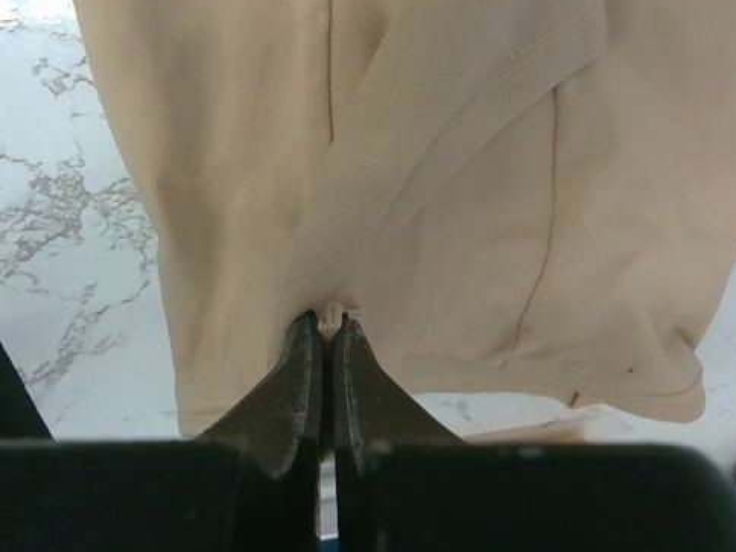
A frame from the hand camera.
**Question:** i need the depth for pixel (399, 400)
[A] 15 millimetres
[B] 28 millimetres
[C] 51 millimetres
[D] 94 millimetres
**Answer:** D

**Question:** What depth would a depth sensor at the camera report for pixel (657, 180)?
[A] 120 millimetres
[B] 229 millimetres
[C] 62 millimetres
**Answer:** B

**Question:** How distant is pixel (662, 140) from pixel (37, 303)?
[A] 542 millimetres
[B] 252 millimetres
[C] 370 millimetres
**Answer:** B

